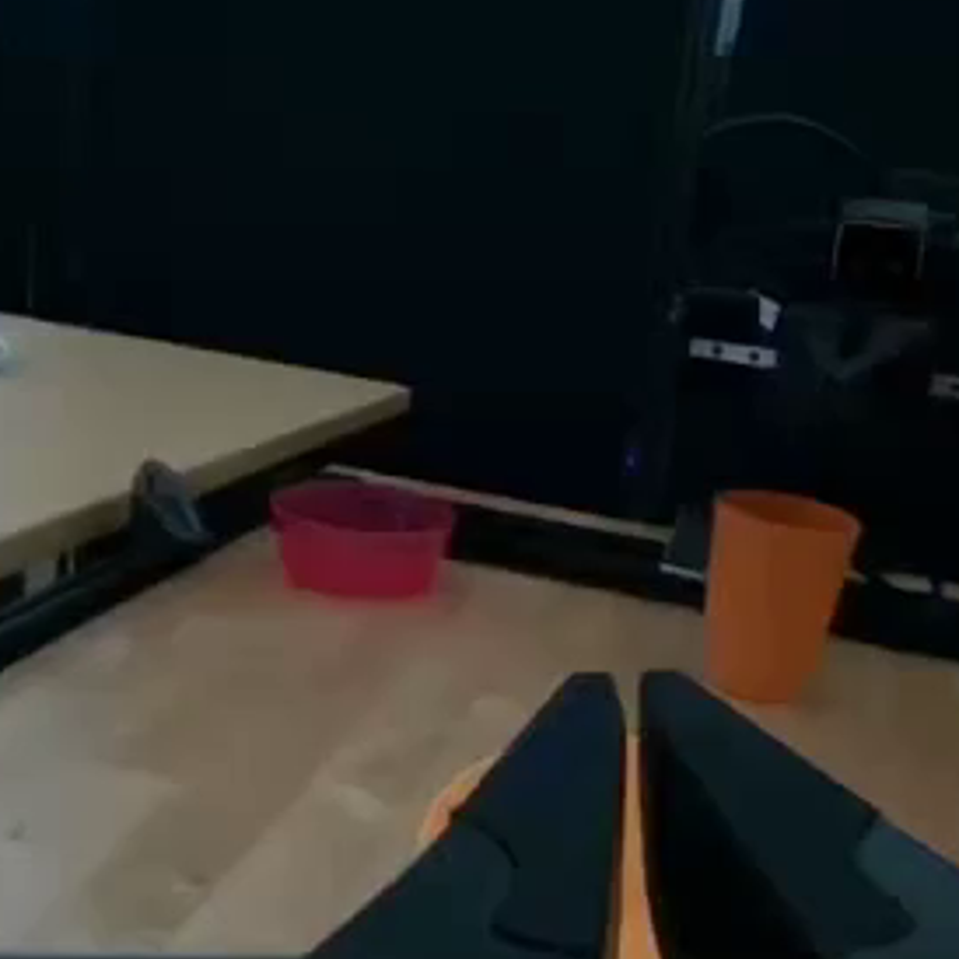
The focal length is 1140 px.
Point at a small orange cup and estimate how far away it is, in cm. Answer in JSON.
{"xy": [782, 537], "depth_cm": 59.2}
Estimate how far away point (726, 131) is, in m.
1.220
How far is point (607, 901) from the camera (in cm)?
6.4
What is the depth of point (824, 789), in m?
0.079
